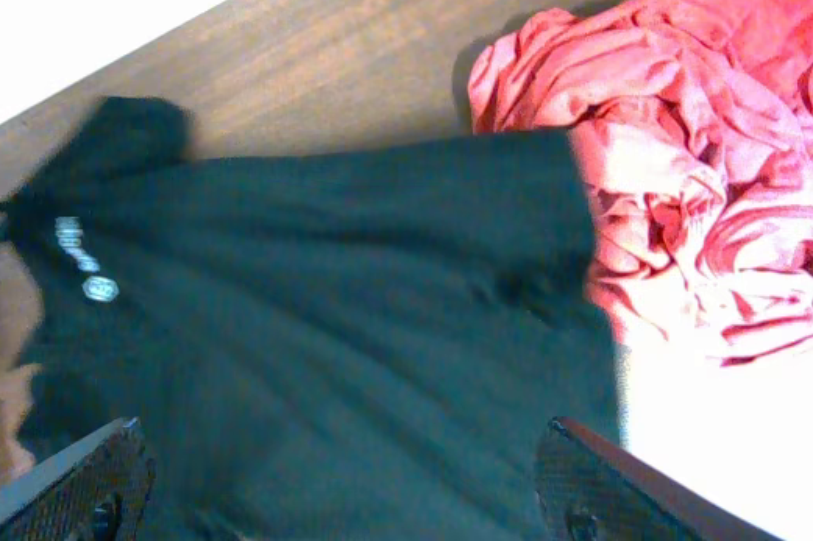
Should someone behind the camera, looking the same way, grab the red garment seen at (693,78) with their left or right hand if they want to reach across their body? left
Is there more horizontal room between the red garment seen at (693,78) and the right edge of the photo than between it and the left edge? no
